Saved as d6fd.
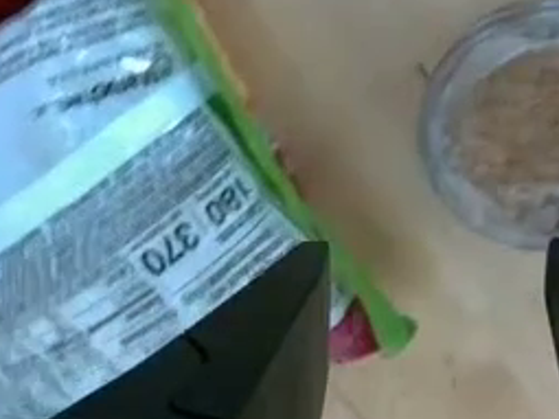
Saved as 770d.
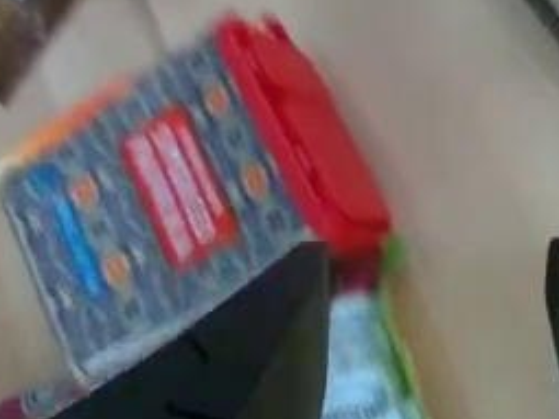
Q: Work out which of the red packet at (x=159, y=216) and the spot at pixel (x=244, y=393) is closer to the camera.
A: The spot at pixel (x=244, y=393).
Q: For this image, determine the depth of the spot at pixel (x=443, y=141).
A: 19.8cm.
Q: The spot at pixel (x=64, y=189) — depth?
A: 19.5cm.
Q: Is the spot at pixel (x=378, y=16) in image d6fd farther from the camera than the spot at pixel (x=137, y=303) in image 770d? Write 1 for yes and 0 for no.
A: 0
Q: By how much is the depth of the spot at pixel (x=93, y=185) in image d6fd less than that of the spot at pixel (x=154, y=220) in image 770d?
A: 3.4cm.
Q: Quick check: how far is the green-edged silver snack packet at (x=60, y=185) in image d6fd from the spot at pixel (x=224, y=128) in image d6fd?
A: 3.5cm.
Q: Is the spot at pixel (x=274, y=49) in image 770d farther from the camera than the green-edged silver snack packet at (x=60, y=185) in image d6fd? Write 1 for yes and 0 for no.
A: 1
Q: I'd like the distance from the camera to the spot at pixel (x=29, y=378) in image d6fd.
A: 17.6cm.
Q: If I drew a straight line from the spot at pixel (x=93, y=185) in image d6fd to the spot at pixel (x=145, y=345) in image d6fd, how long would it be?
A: 3.7cm.
